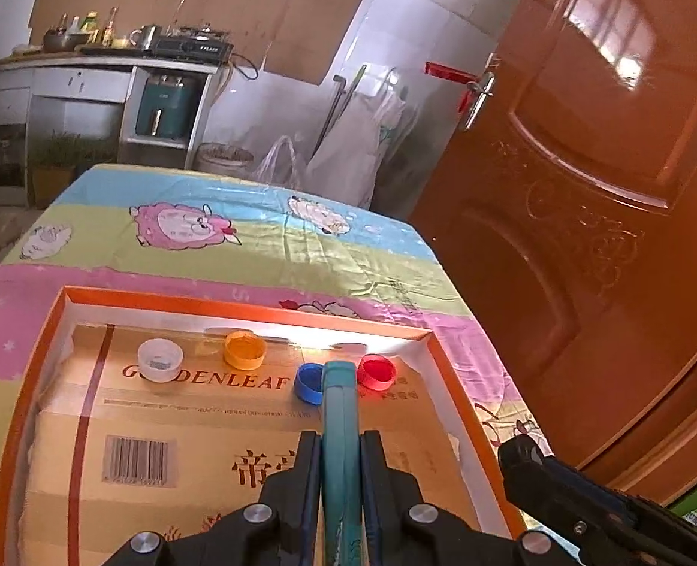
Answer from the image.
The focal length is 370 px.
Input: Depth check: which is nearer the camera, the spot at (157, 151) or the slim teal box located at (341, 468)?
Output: slim teal box located at (341, 468)
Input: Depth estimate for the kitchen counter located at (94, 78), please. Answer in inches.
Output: 41.5
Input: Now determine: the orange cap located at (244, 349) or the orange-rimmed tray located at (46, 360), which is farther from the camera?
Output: orange cap
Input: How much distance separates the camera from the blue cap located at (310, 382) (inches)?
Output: 9.4
